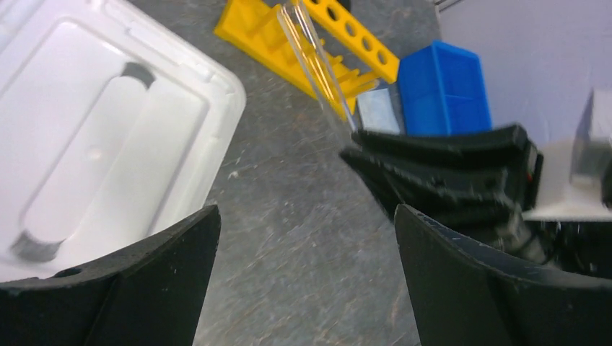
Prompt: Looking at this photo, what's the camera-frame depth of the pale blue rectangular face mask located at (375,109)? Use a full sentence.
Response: The pale blue rectangular face mask located at (375,109) sits about 55.0 centimetres away.

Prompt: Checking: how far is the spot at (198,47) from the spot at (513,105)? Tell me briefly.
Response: approx 67.0 centimetres

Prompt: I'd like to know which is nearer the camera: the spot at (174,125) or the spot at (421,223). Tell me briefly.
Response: Should be the spot at (421,223).

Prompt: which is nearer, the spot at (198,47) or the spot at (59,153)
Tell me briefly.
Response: That would be the spot at (59,153).

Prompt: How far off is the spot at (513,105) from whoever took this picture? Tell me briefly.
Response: Looks like 69.0 centimetres.

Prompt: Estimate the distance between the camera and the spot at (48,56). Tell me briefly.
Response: Around 27.4 centimetres.

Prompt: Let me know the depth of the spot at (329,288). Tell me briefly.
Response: It's roughly 44.2 centimetres from the lens.

